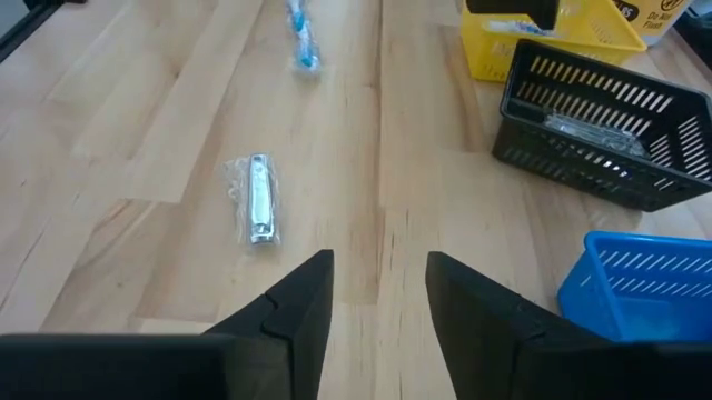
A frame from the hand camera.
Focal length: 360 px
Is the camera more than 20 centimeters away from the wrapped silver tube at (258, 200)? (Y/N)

Y

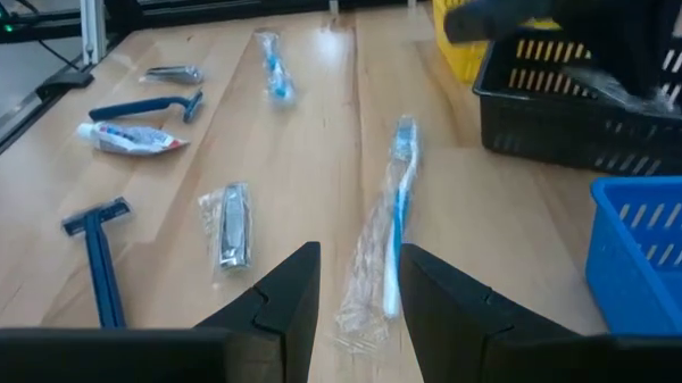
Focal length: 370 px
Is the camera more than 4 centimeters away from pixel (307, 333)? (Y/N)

Y

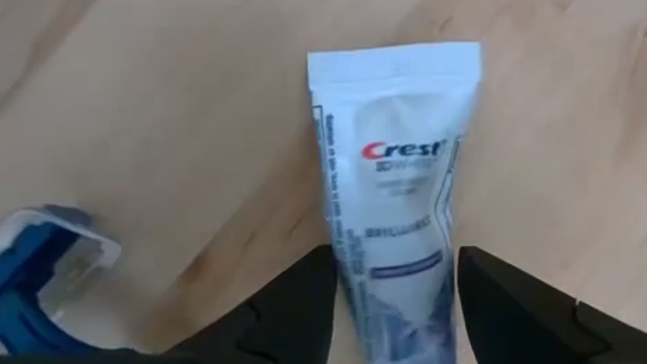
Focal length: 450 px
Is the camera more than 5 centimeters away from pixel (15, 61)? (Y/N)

Y

